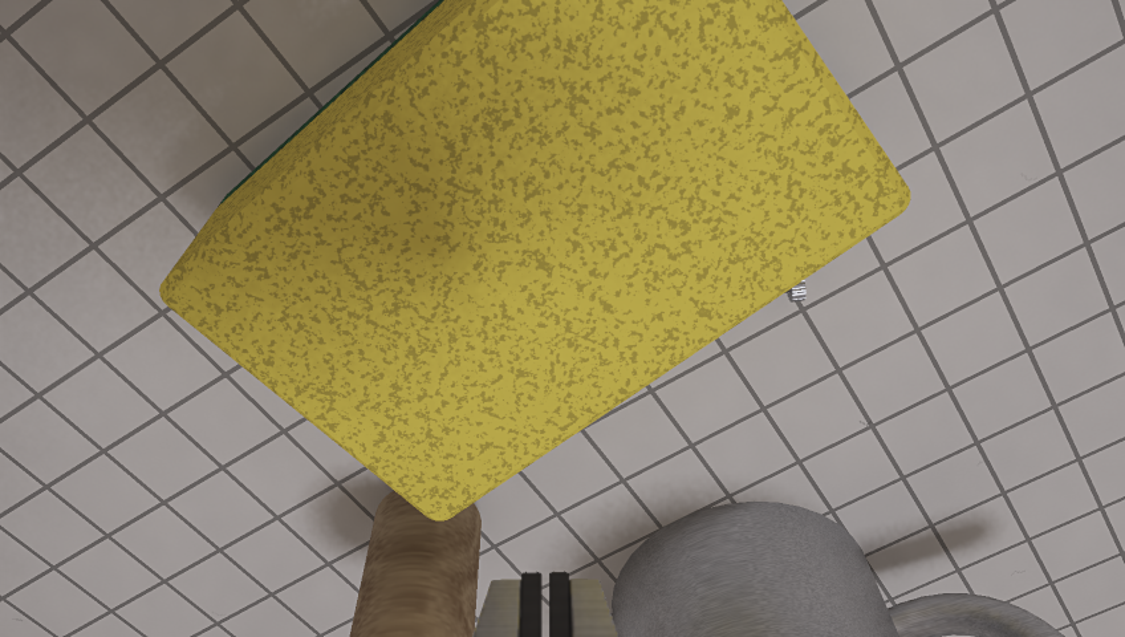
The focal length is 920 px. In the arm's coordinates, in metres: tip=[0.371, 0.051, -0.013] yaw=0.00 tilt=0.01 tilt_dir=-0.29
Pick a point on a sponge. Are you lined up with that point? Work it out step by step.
Sponge: at (529, 226)
Where the gripper would land: (539, 295)
Error right in the image: about -0.002 m
Error up in the image: about 0.013 m
Image right, in the arm's axes = (cos(yaw), sin(yaw)) = (cos(0.00), sin(0.00)) = (1.000, 0.000)
Image up, in the arm's axes = (-sin(yaw), cos(yaw)) = (0.000, 1.000)
Move = error right * image right + error up * image up = -0.002 * (1.000, 0.000) + 0.013 * (0.000, 1.000) = (-0.002, 0.013) m
Target = tip + move = (0.371, 0.051) + (-0.002, 0.013) = (0.369, 0.064) m
Distance to move = sqrt((-0.002)^2 + 0.013^2) = 0.013 m
Lined up (within 0.02 m)? 0.013 < 0.02, so yes
